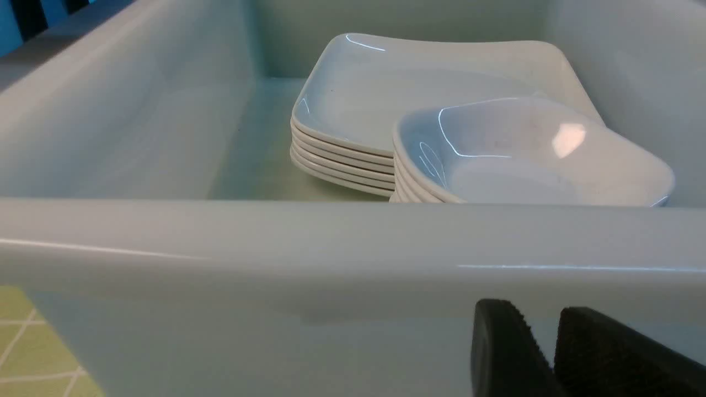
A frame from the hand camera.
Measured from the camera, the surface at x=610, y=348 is 9.4 cm away.
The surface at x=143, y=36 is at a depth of 30.2 cm.
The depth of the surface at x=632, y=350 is 9.2 cm.
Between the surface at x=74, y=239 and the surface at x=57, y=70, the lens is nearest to the surface at x=74, y=239.
